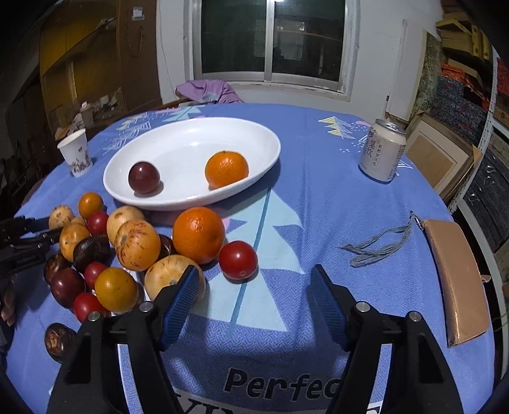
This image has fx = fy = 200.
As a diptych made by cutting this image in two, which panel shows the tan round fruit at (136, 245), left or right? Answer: left
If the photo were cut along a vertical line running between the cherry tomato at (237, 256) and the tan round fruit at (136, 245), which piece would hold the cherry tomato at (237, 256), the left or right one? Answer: right
